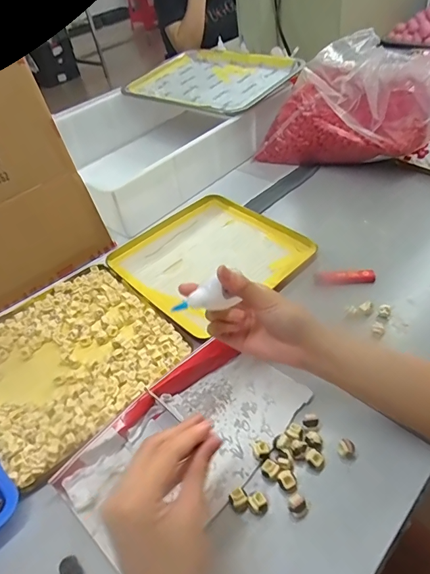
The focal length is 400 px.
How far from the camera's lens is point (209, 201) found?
2.284 ft

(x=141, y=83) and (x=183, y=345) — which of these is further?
(x=141, y=83)

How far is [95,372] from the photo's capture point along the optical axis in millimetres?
462

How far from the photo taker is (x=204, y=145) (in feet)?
2.26

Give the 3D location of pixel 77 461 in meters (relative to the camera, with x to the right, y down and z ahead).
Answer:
(-0.133, 0.168, 0.383)

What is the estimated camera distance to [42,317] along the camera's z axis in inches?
20.97

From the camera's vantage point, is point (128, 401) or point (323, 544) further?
point (128, 401)

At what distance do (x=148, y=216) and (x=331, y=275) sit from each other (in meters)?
0.31

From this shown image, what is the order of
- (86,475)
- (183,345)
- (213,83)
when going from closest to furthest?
(86,475)
(183,345)
(213,83)

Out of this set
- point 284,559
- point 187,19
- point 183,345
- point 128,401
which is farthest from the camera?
point 187,19

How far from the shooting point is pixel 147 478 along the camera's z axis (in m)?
0.26

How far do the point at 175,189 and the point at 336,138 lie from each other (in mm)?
289

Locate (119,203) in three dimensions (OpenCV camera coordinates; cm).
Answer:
(-14.6, -12.9, 60.9)

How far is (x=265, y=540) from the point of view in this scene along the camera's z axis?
342 mm

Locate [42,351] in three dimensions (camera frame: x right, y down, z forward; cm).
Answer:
(-21.9, 8.2, 50.0)

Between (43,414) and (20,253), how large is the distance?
25.6 centimetres

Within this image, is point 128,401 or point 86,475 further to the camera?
point 128,401

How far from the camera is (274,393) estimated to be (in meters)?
0.43

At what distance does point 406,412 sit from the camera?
36.6cm

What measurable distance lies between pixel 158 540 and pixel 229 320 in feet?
0.63

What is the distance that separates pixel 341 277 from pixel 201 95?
51.4 centimetres

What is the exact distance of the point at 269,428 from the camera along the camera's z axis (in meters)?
0.40

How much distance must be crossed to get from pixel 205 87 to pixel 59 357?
639 mm
